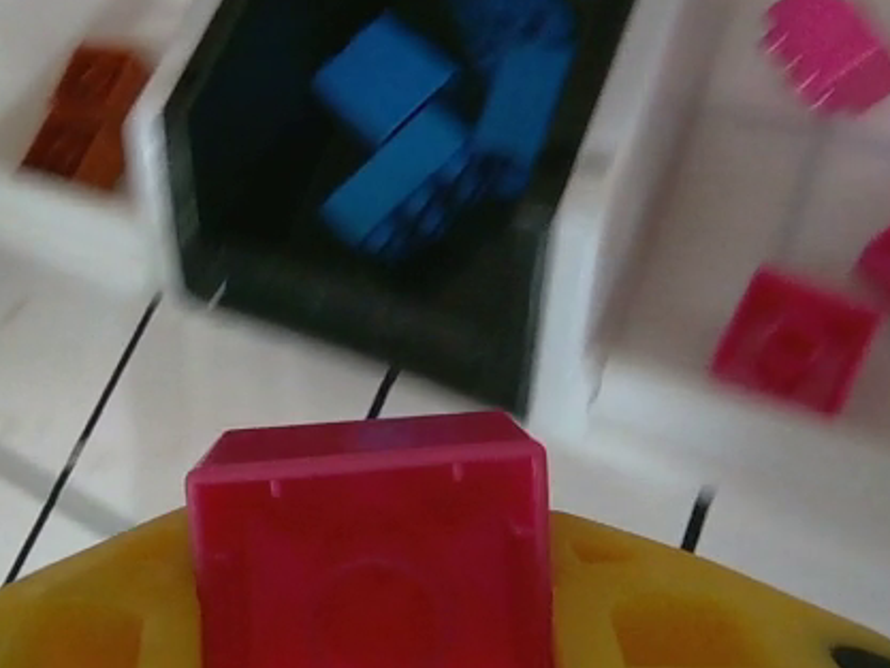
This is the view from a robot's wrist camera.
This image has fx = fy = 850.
Q1. A bar sliding in from the left side of the image would reach which one last, the small blue plastic brick at 389,71 or the pink brick at 839,65?
A1. the pink brick

Q2. If every pixel's x is replaced by image width minus x, does the small blue plastic brick at 389,71 then sit to the left or right of the pink brick at 839,65?
A2. right

